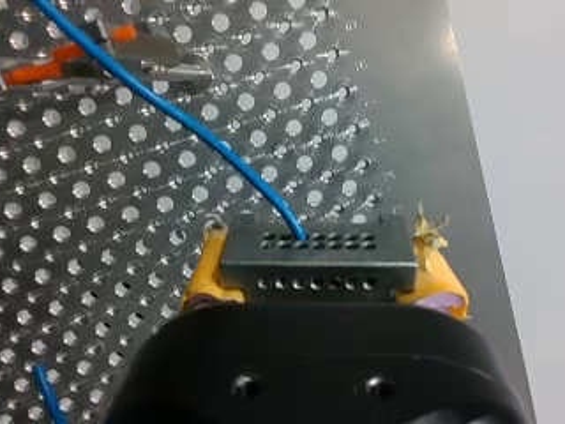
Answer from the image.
> Depth of the spot at 271,181 from the viewer? Tell me briefly.
Measured from the camera, the spot at 271,181 is 289 millimeters away.
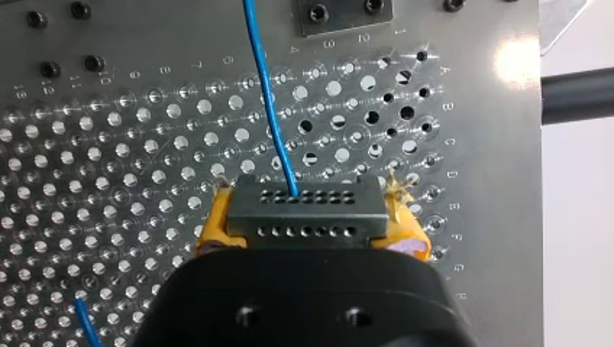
> Depth of the perforated metal bench at 131,145 from the viewer? Tell me briefly.
Measured from the camera, the perforated metal bench at 131,145 is 281 millimeters away.
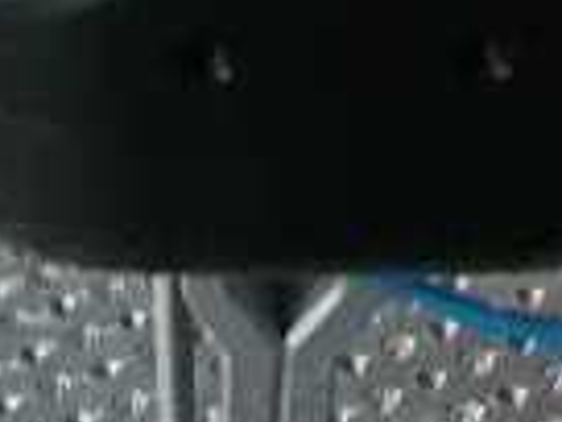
> Depth of the slim metal post at 175,386 from the viewer? Tell me briefly.
Measured from the camera, the slim metal post at 175,386 is 264 millimeters away.
